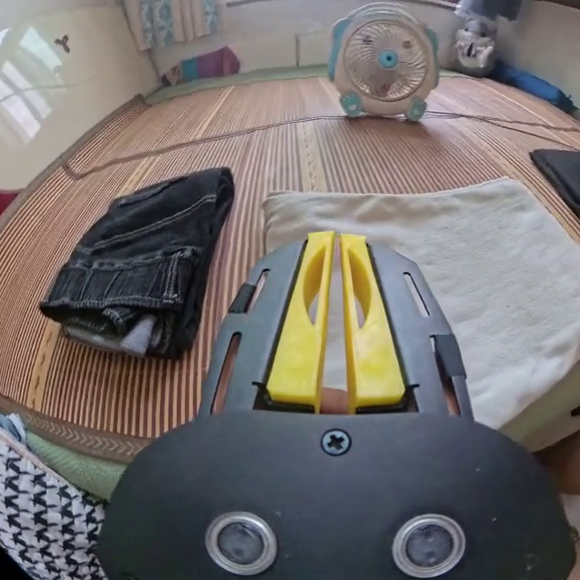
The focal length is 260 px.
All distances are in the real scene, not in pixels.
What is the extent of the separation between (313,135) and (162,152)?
572 millimetres

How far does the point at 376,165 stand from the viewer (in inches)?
21.46

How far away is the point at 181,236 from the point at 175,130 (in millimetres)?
850

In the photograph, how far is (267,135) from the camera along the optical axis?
28.18 inches

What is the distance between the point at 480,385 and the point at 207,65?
2.455 meters

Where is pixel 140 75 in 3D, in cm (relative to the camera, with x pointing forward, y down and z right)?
(132.3, -150.6, -123.7)

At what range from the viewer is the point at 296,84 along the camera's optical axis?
1145 millimetres

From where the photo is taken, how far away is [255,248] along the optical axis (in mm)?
442

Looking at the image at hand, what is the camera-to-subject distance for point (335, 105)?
833mm

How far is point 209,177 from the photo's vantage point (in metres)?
0.443

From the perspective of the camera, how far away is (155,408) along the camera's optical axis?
0.337 meters

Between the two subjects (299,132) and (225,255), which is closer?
(225,255)

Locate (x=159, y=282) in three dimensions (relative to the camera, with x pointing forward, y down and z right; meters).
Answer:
(0.363, -0.006, -0.196)

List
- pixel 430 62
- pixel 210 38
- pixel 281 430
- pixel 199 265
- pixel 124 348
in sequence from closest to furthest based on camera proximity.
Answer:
1. pixel 281 430
2. pixel 124 348
3. pixel 199 265
4. pixel 430 62
5. pixel 210 38

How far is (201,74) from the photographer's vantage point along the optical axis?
1.561m

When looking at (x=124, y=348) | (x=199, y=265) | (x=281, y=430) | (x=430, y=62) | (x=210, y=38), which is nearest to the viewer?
(x=281, y=430)

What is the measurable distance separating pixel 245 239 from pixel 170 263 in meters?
0.143

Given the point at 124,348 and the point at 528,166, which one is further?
the point at 528,166

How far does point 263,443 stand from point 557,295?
1.622 feet

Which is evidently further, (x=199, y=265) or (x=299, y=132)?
(x=299, y=132)

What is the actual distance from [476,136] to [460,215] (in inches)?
22.24

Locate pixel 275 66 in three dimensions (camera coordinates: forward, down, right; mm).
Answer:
(1536, -1727, -206)

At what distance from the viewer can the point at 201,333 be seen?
38.4 cm
